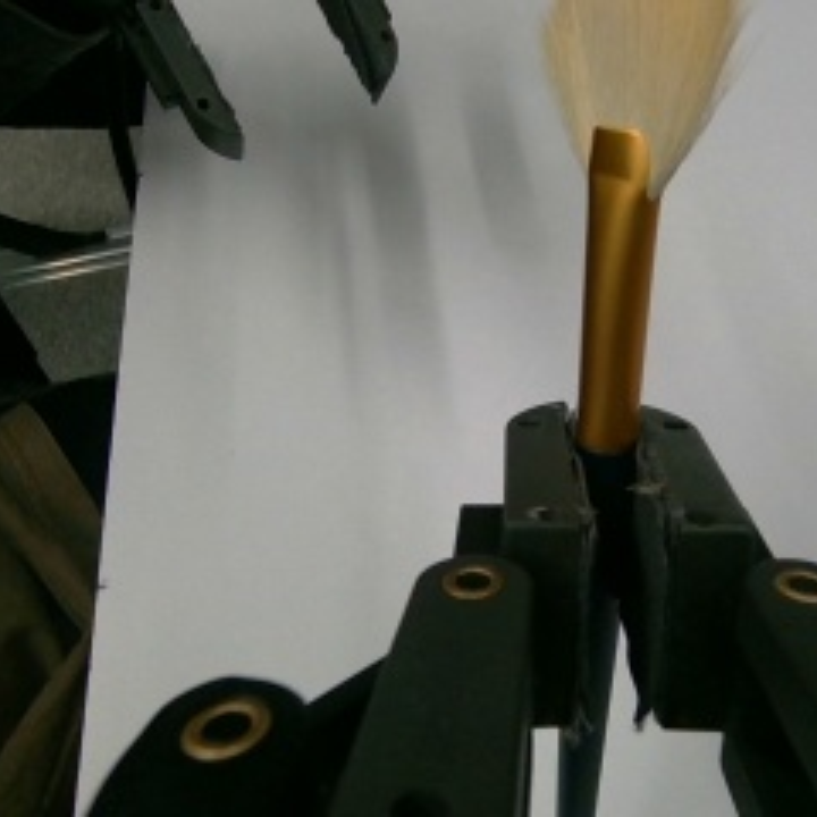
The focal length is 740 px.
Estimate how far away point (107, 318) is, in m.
1.135
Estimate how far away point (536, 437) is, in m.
0.098
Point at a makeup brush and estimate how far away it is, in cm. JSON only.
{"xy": [638, 52], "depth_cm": 7.6}
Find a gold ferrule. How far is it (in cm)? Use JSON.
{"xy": [624, 212], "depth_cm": 8.2}
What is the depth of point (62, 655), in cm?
29.8
